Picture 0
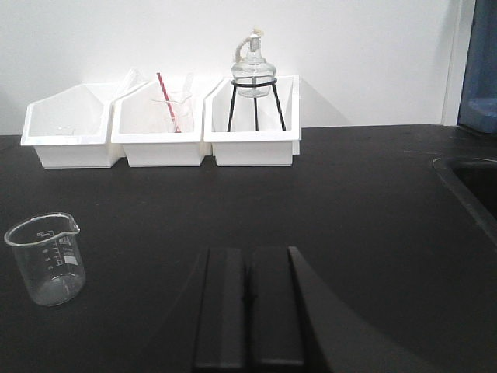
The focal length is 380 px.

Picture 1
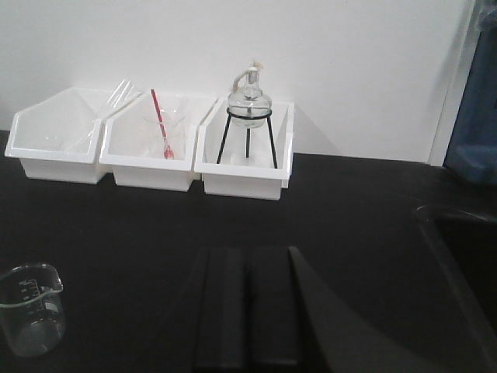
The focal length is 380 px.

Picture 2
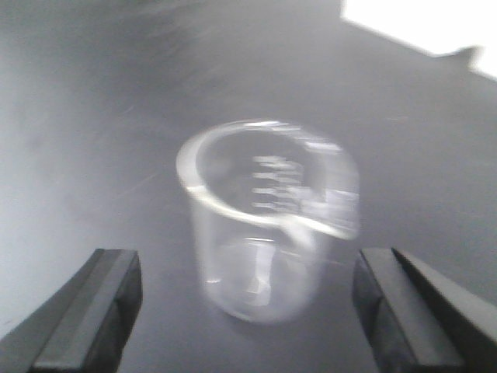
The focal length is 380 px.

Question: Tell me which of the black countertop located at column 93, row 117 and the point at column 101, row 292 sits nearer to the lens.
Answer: the point at column 101, row 292

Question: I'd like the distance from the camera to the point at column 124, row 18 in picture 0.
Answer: 30.6 inches

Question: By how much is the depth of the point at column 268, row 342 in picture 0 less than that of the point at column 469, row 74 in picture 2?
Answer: 12.0 inches

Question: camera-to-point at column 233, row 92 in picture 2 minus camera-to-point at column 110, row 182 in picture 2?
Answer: 3.4 inches

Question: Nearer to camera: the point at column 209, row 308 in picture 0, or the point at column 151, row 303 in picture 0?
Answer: the point at column 209, row 308 in picture 0

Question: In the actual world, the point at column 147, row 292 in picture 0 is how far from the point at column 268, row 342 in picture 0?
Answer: 13.4 inches

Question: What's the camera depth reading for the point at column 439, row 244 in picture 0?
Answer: 17.1 inches

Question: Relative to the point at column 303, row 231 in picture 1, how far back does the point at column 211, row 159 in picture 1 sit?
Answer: 3.9 inches

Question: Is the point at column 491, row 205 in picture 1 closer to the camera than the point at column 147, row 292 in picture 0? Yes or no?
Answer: no

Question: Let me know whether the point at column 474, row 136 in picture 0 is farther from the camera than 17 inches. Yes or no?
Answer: yes

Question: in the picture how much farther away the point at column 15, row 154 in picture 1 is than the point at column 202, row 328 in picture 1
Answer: 22.2 inches

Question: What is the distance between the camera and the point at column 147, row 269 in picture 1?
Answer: 19.6 inches

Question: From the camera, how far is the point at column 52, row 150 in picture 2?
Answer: 10.3 inches

